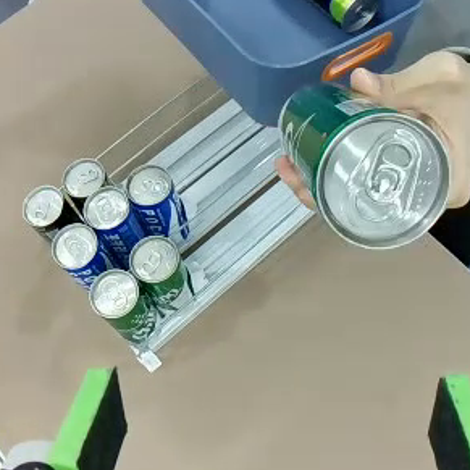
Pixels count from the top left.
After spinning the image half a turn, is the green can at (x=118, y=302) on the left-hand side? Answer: No
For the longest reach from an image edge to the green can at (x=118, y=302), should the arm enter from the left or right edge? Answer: Right
